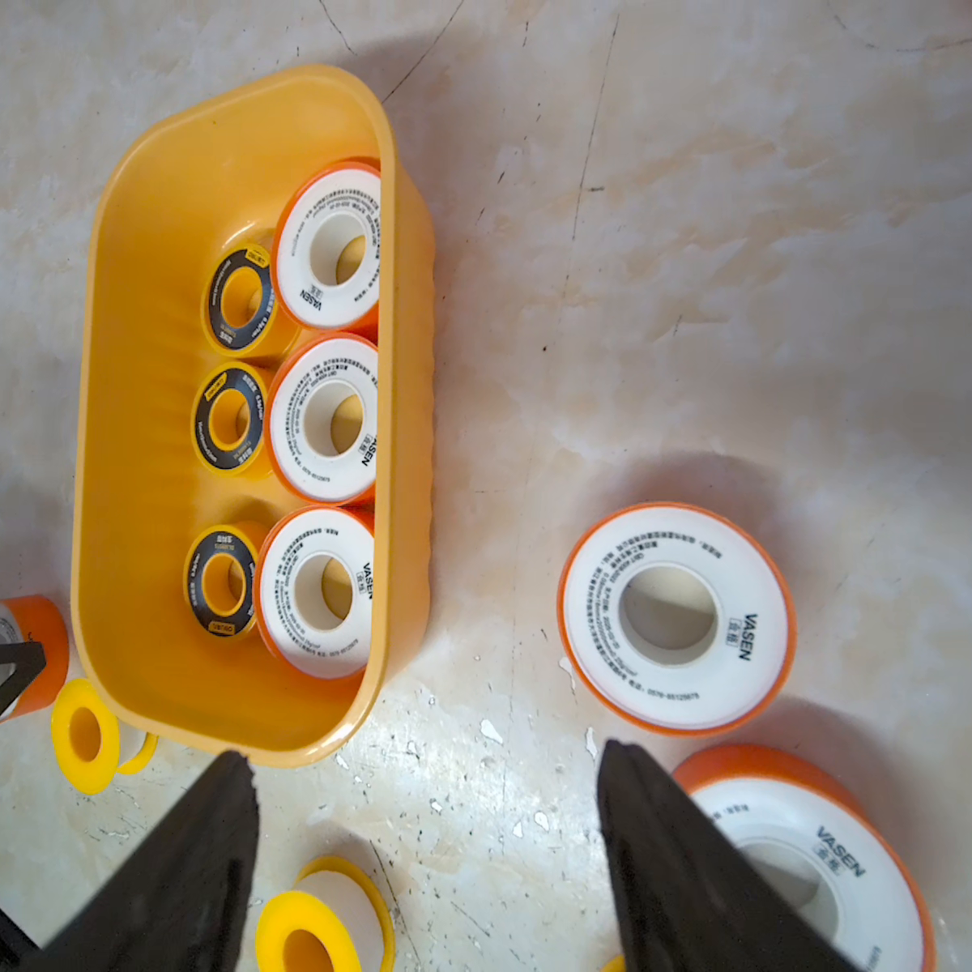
How far away from the viewer does the shallow yellow-orange plastic storage box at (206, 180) sit?
0.269 m.
If the gripper were to line up with the shallow yellow-orange plastic storage box, would it shift left or right?
Left.
Please report the distance between the fingertips and the sealing tape at (675, 602).
0.143 m.
Measure how far the shallow yellow-orange plastic storage box sits above or below the gripper's centerline in the wrist view.
Up by 0.087 m.
